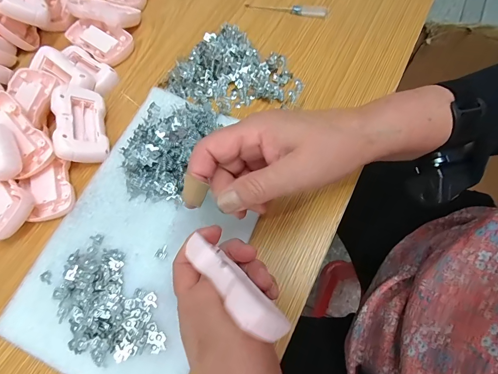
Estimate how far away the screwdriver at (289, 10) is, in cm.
42.4
